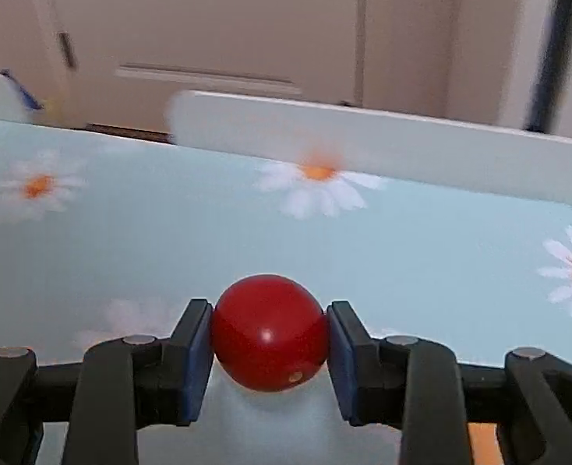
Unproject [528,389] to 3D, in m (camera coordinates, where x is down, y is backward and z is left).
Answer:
(0.024, -0.080, -0.036)

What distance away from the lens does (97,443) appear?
0.220 feet

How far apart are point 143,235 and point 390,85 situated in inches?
41.96

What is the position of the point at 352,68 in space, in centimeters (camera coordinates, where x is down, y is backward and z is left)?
(-35.7, -123.7, -14.8)

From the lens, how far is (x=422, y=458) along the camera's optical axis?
2.58 inches

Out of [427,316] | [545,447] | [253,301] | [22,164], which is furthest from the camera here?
[22,164]

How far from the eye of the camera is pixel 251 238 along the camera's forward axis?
269mm

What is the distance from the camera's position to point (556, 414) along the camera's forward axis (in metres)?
0.072

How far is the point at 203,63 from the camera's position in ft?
4.351

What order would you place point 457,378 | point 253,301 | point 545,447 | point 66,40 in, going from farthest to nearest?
point 66,40, point 253,301, point 457,378, point 545,447

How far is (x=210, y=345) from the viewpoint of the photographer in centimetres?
12.8

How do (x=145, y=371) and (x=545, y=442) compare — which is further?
(x=145, y=371)

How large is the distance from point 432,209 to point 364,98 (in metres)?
1.059

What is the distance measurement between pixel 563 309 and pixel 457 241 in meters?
0.059

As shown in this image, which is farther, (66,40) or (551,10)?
(66,40)

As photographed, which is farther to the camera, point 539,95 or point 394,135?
point 539,95

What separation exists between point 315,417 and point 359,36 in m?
1.086

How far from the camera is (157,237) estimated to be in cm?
27.2

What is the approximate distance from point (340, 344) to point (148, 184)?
0.203 m

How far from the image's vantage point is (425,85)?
122.3 centimetres

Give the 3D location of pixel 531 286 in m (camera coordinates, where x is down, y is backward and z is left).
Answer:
(0.025, -0.243, -0.109)

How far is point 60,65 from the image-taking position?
142.1cm

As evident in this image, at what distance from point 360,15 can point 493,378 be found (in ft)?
3.772
